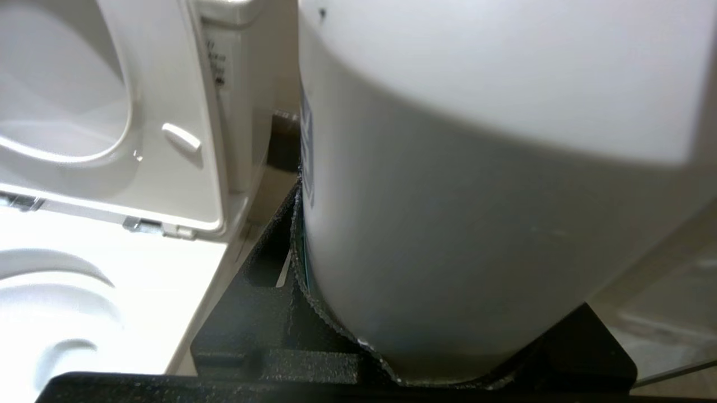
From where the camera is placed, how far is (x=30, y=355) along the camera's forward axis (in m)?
0.539

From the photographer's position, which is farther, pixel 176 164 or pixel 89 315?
pixel 89 315

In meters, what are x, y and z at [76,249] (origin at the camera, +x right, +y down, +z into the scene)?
(-0.398, 0.069, 0.494)

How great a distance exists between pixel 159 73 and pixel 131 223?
0.260 metres

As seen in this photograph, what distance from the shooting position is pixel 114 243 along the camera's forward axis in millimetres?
510

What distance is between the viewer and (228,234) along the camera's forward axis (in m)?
0.550

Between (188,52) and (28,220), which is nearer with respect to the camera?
(188,52)

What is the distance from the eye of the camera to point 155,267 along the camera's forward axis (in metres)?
0.504

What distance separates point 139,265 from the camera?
1.644ft

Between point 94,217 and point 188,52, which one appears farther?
point 94,217

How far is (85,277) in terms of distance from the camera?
20.87 inches

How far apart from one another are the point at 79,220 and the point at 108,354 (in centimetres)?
23.1

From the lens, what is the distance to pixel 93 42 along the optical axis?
364 millimetres

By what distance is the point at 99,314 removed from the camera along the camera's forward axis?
56.1 cm

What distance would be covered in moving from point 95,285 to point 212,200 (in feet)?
0.795

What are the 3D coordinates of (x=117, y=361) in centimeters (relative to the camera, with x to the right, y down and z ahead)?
(-39.2, 26.0, 56.8)

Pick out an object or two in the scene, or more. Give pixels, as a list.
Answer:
- white cleaner bottle (476,168)

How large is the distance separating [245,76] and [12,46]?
0.238 m
